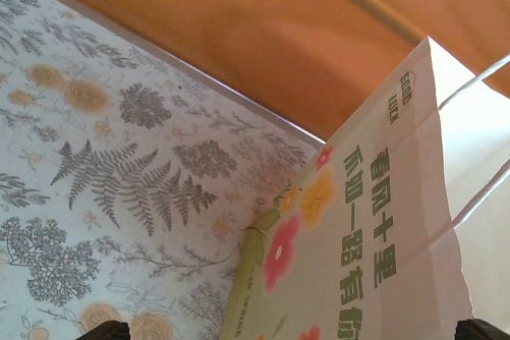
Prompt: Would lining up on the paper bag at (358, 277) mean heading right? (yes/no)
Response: Yes

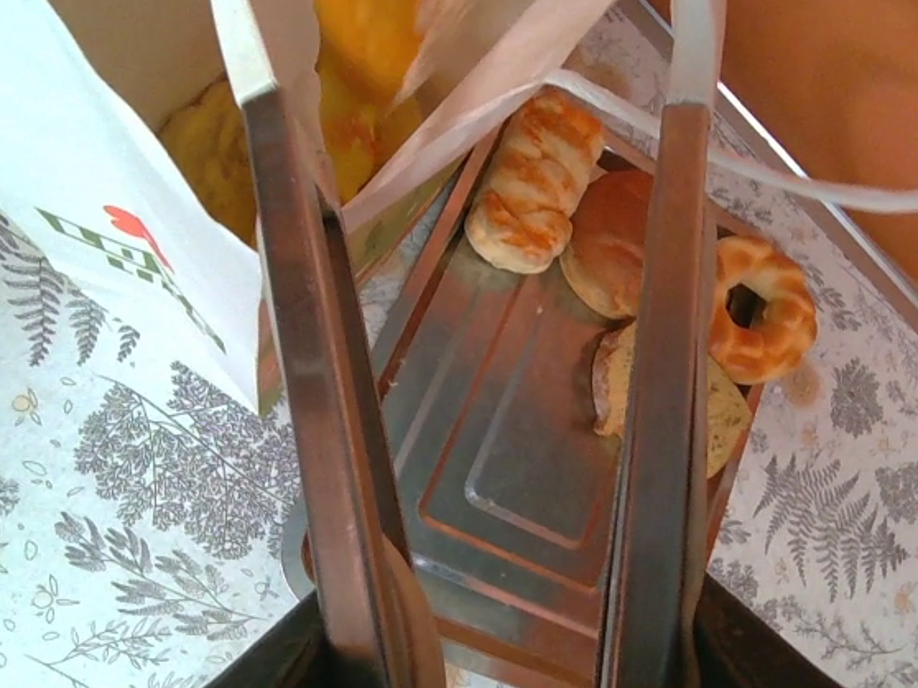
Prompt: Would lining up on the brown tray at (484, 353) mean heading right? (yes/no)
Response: No

